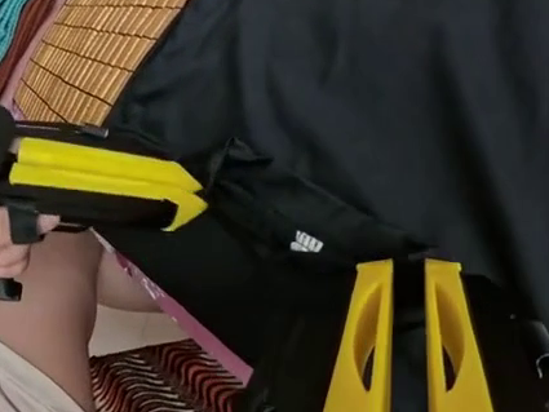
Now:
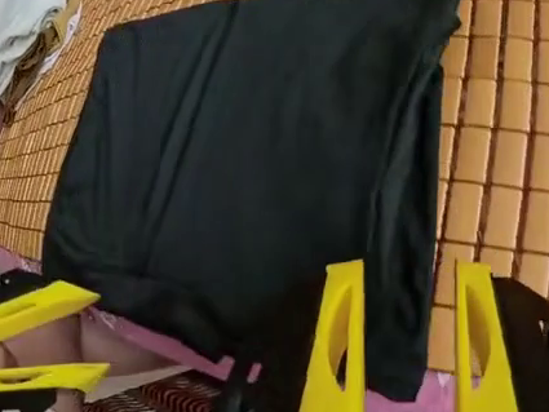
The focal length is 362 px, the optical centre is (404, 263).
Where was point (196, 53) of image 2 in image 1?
out of view
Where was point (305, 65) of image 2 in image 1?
out of view
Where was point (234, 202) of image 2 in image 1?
[415, 248]
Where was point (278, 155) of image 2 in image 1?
[502, 215]
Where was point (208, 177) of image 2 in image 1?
[378, 191]
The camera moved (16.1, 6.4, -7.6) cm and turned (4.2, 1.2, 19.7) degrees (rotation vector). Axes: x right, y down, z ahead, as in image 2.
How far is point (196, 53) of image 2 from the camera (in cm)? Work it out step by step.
Same point in image 1: out of view, so can't triangulate
Depth by eye: about 36.7 cm
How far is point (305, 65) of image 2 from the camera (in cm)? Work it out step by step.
Same point in image 1: out of view, so can't triangulate
Depth by eye: about 31.6 cm
